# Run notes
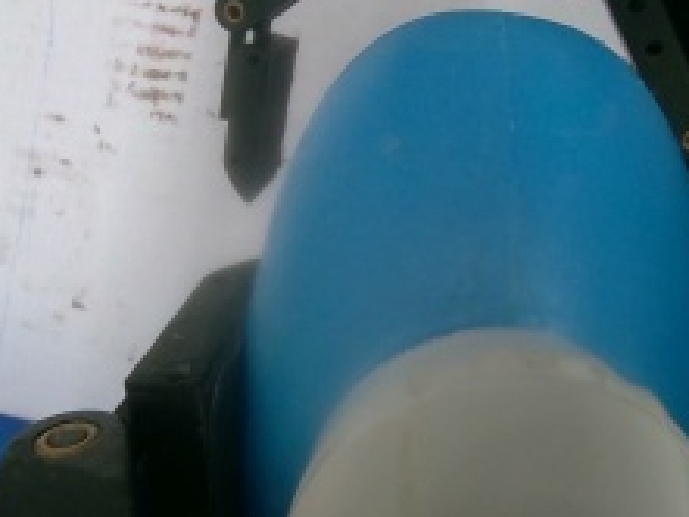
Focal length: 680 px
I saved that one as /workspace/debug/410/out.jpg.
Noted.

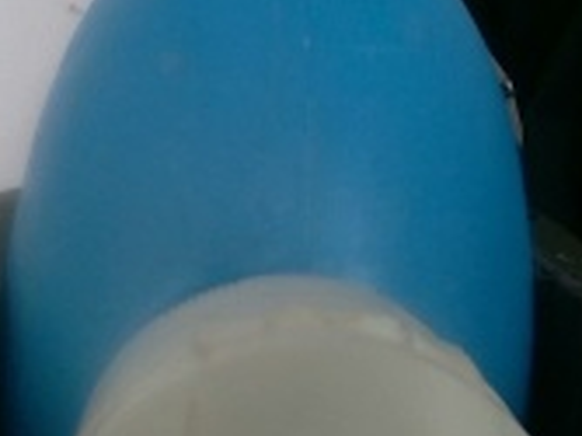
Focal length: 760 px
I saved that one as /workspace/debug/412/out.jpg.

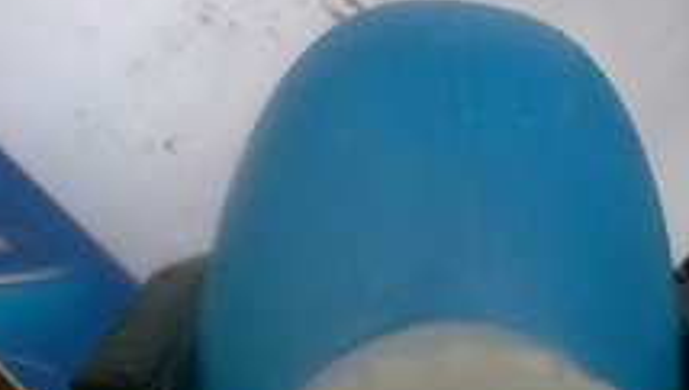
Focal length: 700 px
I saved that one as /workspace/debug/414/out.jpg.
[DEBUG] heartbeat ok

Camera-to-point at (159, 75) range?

42.3 cm

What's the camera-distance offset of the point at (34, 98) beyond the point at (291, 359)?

35.9 cm

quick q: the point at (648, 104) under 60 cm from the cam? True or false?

true

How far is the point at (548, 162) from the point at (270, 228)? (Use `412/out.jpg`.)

45.9 cm

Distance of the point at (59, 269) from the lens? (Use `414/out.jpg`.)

36.4 cm

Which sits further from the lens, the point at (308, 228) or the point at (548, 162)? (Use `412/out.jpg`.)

the point at (548, 162)

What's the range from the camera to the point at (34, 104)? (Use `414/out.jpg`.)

43.0 cm

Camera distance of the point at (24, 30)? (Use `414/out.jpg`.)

43.0 cm

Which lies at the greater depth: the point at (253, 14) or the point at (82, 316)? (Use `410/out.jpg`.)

the point at (82, 316)

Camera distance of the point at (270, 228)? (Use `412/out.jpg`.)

6.8 cm

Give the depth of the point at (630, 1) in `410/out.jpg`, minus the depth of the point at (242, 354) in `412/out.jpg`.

8.7 cm

